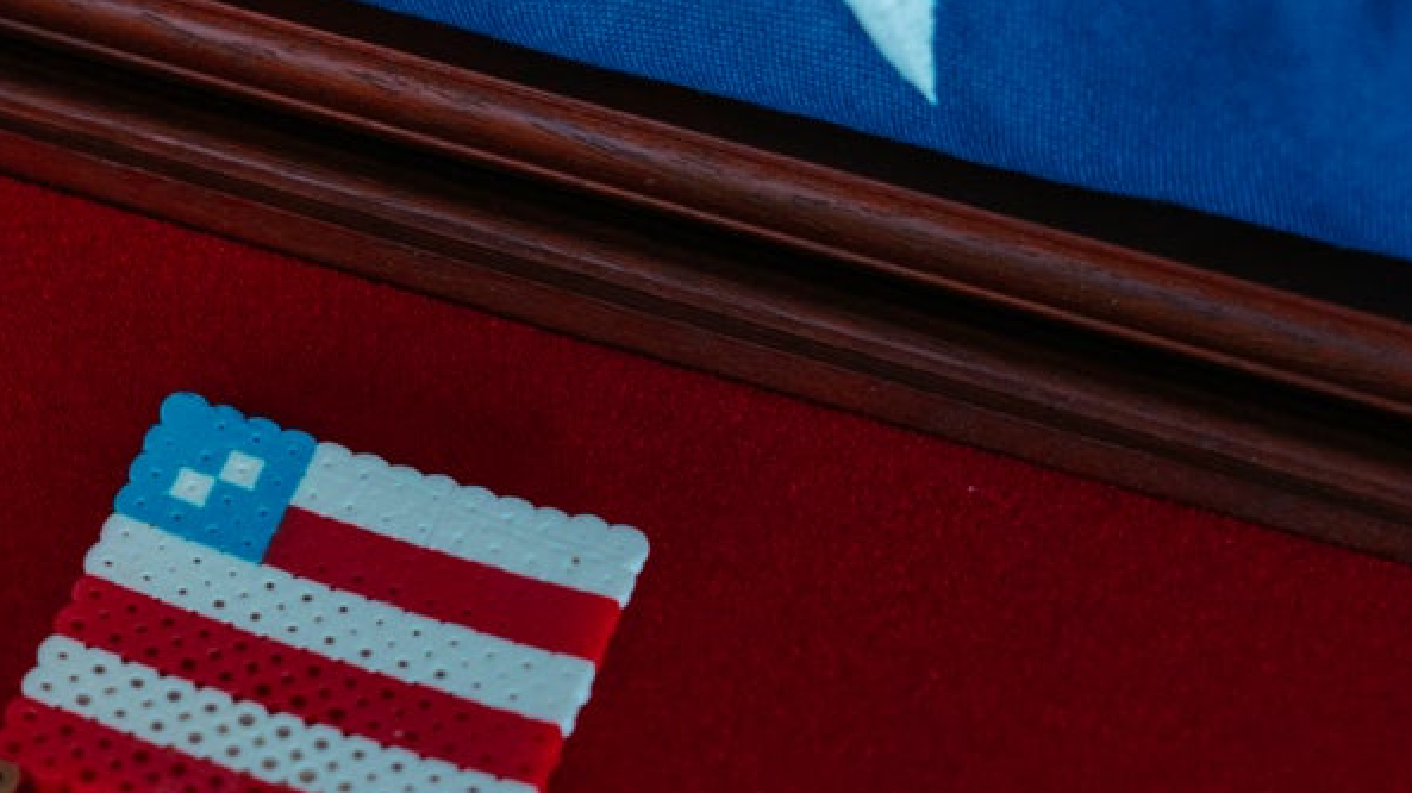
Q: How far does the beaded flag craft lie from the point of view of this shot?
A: ~0.443 metres
